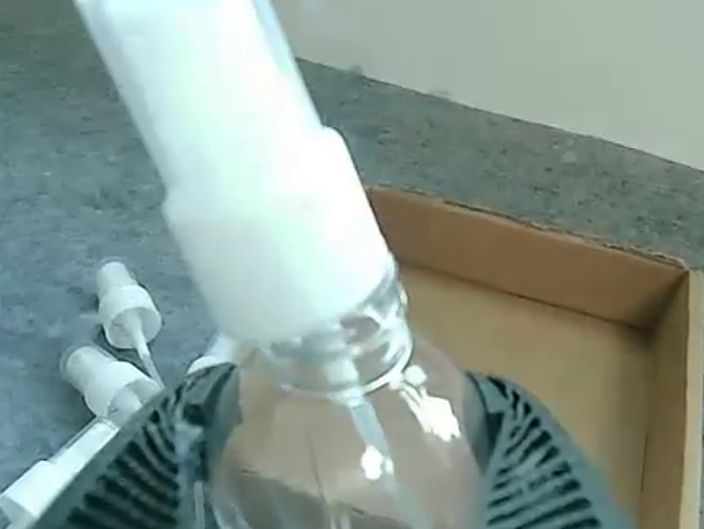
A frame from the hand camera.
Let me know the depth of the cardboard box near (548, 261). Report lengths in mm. 329
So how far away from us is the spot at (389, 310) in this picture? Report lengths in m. 0.096
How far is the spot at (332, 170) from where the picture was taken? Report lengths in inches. 3.5
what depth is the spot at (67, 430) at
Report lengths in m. 0.282
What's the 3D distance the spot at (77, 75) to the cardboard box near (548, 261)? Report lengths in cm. 34.1
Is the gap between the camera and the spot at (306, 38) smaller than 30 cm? No.
